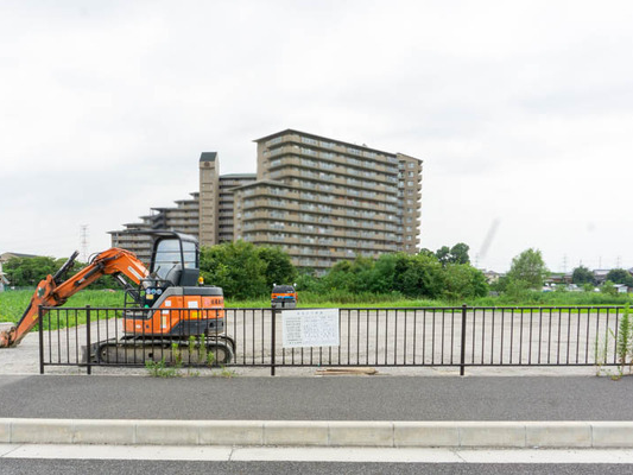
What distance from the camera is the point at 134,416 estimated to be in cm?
468

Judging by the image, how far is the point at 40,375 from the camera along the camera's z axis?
6579 mm

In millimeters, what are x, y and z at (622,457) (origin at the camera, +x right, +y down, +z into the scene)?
(3043, 2190, 4244)

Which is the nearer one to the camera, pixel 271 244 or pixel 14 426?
pixel 14 426

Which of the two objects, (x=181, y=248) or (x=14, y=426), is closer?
(x=14, y=426)

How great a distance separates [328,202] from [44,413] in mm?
71267

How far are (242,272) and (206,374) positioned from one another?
2896cm

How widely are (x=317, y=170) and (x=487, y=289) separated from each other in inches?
1673

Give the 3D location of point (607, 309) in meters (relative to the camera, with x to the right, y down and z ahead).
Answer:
(4.76, 1.18, 6.99)

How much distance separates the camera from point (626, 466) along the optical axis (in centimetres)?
404

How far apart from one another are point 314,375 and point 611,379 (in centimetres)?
462

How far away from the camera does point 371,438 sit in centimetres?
441

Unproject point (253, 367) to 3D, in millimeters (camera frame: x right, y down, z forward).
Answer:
(-1104, 2269, 7255)

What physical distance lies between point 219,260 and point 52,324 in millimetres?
21567

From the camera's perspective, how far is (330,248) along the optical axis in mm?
75113

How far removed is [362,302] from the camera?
29662 mm

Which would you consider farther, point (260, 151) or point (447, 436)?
point (260, 151)

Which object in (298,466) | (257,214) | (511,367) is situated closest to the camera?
(298,466)

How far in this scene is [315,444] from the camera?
4373mm

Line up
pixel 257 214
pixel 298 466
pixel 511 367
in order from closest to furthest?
pixel 298 466 → pixel 511 367 → pixel 257 214

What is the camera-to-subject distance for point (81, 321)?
53.9 ft

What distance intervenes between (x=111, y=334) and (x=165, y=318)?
6.60 m

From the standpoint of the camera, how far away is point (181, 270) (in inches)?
335
